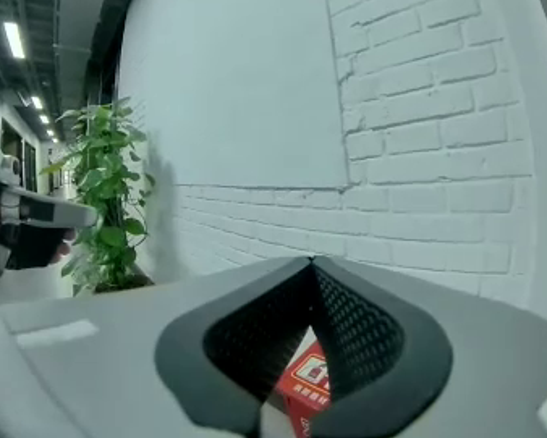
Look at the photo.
1. If you stretched a string from the point at 123,41 straight to the point at 384,193, how long would it be?
[A] 135 inches
[B] 62 inches
A
2. Of the point at 377,159 and the point at 408,123, which has the smaller depth?
[A] the point at 408,123
[B] the point at 377,159
A
3. Less than 40 inches between the lens and the point at 384,193?
[A] No
[B] Yes
B
4. In terms of distance to the camera, which is greater: the point at 235,240 or the point at 455,282?
[A] the point at 455,282
[B] the point at 235,240
B
